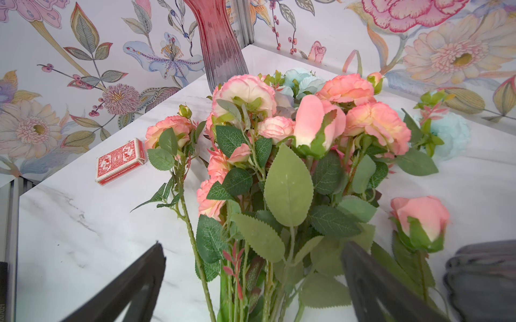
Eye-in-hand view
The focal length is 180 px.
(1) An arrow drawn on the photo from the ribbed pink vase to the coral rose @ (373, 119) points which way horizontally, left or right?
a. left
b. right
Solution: b
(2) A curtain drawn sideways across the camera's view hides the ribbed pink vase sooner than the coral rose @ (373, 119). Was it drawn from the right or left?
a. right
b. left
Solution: b
